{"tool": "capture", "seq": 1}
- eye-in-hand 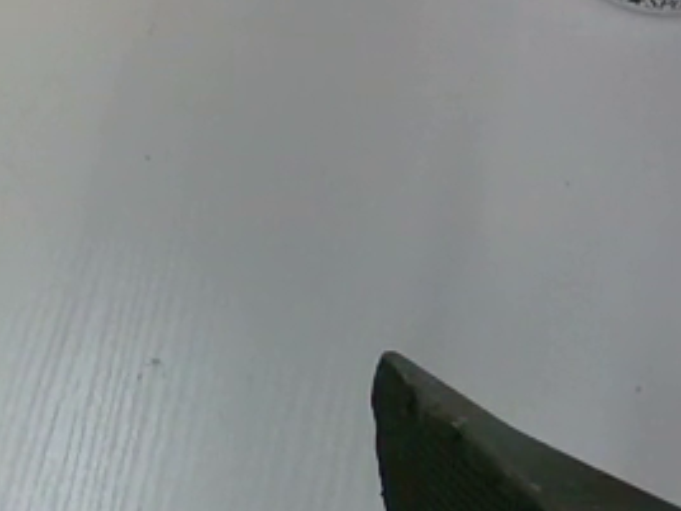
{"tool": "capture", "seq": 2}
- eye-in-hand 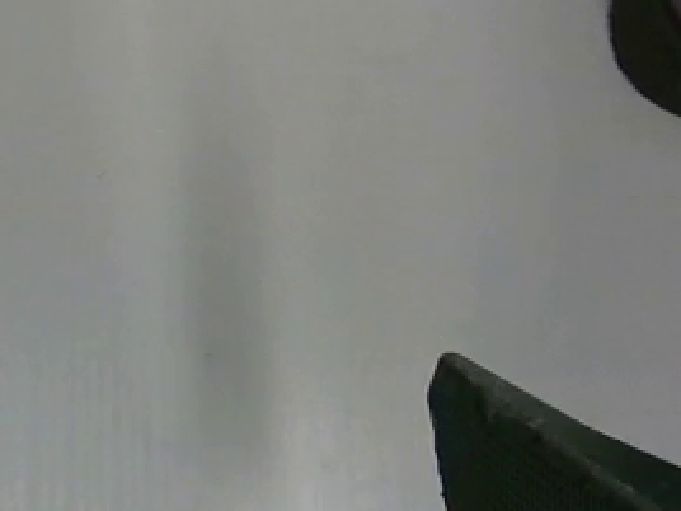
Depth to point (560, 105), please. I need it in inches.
13.3 inches
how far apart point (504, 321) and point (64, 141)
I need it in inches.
5.9 inches
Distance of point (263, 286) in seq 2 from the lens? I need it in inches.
12.4 inches
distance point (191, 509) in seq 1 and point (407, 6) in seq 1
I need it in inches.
7.2 inches
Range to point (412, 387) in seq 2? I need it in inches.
12.7 inches
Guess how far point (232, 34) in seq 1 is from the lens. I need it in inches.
13.8 inches
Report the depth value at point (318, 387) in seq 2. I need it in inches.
12.4 inches
